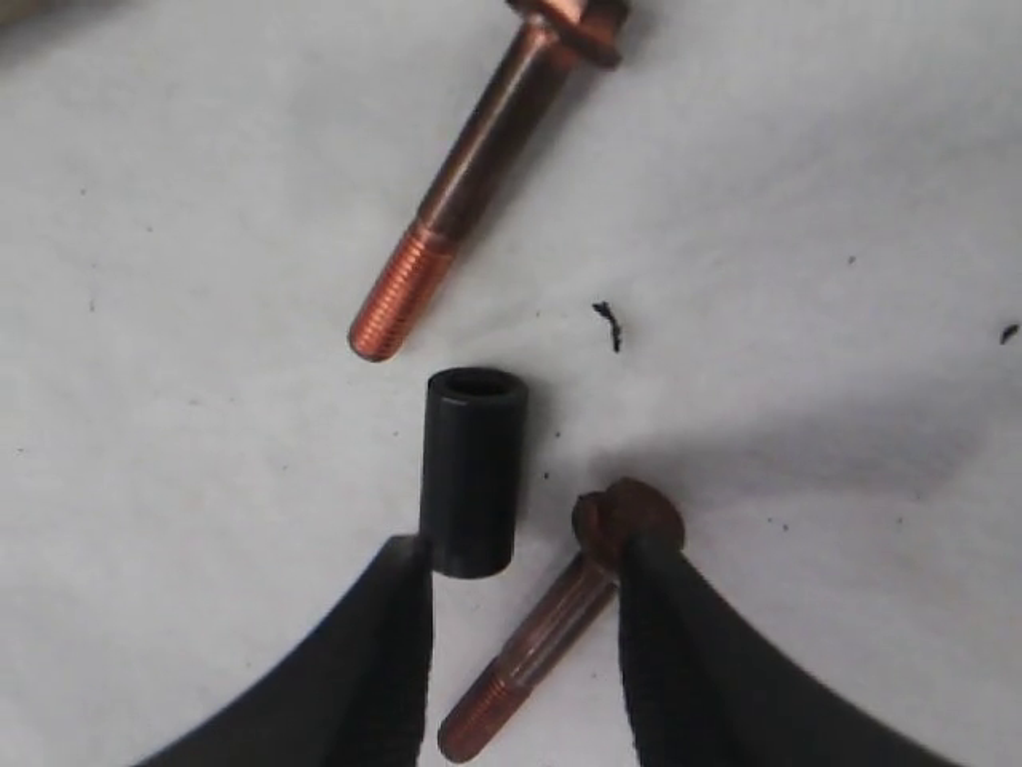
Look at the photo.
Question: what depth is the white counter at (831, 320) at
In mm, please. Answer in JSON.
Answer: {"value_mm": 127}

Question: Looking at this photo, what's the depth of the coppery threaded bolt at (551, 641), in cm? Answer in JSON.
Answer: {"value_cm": 14.8}

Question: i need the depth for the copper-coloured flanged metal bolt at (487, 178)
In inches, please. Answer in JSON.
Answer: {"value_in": 4.9}

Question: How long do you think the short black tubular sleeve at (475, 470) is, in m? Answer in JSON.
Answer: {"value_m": 0.038}

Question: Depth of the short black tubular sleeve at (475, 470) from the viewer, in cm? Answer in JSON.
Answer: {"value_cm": 13.6}

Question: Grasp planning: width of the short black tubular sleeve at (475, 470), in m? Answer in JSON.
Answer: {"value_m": 0.018}

